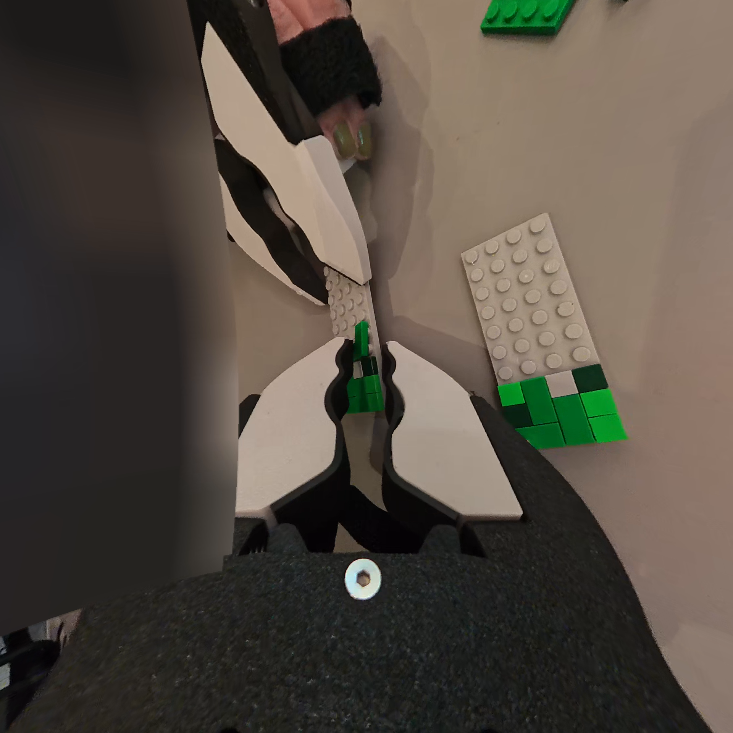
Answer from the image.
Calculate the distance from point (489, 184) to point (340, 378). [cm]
10.0 cm
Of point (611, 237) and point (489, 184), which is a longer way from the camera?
point (489, 184)
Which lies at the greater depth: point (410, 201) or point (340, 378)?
point (410, 201)
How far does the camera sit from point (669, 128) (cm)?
9.4 cm
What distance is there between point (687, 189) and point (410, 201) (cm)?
9.6 cm
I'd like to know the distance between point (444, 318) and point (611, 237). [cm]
6.1 cm
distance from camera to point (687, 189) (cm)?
9.1 cm
